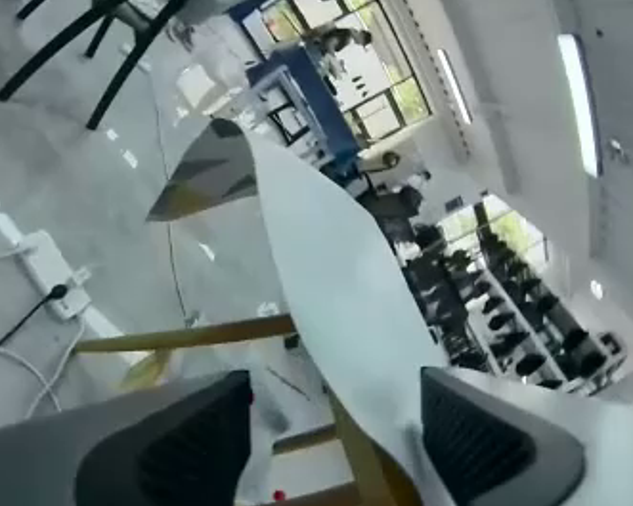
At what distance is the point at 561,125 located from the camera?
2.246 metres

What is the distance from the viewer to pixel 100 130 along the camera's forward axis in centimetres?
82.2

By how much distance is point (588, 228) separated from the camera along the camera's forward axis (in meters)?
2.356

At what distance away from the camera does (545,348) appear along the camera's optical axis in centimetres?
195.0

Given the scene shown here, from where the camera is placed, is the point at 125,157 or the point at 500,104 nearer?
the point at 125,157

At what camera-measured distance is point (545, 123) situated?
2480 millimetres

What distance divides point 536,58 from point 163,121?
331.0cm

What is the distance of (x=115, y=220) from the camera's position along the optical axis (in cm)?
76.4

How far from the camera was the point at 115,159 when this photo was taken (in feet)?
2.792

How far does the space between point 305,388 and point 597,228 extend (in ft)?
11.179

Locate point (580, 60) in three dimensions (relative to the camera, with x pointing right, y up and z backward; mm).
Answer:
(1799, 1328, -1271)

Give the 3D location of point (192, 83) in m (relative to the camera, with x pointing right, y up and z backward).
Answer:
(-0.846, 1.116, -1.680)

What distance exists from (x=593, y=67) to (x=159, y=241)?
123.43 inches

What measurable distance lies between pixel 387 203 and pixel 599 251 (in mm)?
2748

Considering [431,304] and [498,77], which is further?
[498,77]

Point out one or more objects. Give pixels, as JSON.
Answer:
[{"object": "wooden table leg", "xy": [379, 487]}]

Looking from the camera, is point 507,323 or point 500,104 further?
point 500,104

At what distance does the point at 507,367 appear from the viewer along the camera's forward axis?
2052 millimetres
